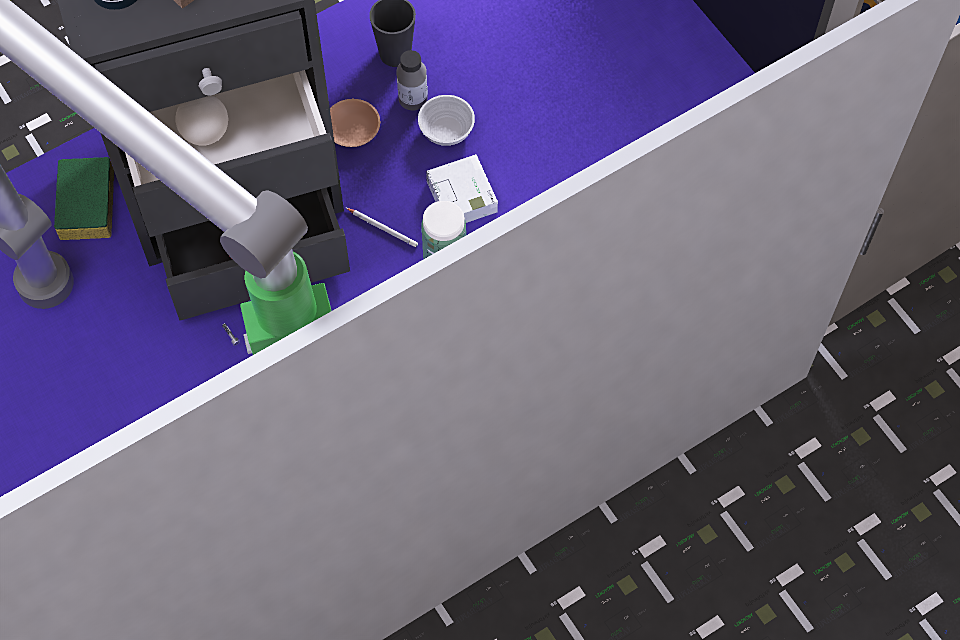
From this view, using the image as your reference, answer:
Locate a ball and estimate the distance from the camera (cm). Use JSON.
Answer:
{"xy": [202, 120], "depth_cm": 215.6}

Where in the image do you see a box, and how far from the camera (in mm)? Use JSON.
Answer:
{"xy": [464, 187], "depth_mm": 2451}

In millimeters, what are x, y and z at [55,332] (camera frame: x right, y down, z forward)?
(-590, 17, 2384)

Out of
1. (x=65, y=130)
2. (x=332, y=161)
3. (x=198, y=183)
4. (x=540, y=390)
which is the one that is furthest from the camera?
(x=65, y=130)

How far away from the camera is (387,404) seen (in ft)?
6.642

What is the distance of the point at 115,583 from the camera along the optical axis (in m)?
1.987

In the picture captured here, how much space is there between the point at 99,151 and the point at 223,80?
50.0 cm

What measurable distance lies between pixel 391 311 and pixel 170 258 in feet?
2.261

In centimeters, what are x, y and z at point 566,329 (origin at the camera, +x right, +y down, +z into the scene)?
(10.9, 1.2, 216.5)

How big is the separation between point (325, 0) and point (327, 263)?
116.9 centimetres

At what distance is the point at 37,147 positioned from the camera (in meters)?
3.242

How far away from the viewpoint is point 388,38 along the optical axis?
2.499 meters

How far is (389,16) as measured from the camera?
8.358ft

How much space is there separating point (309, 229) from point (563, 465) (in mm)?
544

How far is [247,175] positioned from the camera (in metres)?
2.100

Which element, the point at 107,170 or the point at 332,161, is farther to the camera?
the point at 107,170

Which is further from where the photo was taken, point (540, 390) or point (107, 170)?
point (107, 170)

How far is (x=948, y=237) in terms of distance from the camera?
3.082m

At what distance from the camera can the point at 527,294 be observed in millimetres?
2000
